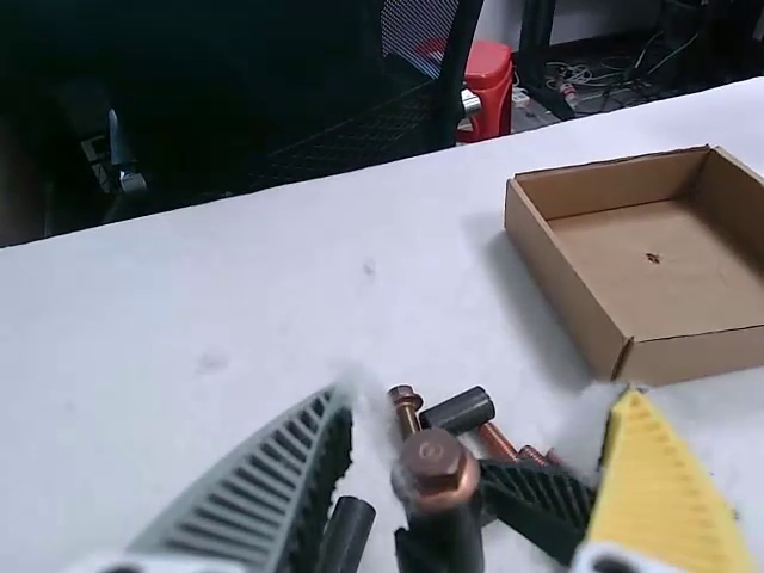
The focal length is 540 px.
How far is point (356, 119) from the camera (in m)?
0.749
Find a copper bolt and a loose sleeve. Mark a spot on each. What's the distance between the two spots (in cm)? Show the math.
Copper bolt: at (436, 469), depth ≈ 12.3 cm
Loose sleeve: at (456, 410), depth ≈ 26.5 cm
Difference across the image ≈ 3.0 cm
Depth difference = 26.5 - 12.3 = 14.2 cm
Straight-line distance = √(difference across the image² + depth difference²) = √(3.0² + 14.2²) = 14.5 cm
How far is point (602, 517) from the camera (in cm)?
8.1
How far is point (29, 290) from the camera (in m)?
0.381
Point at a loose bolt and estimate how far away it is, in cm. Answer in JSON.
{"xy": [406, 400], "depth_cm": 28.0}
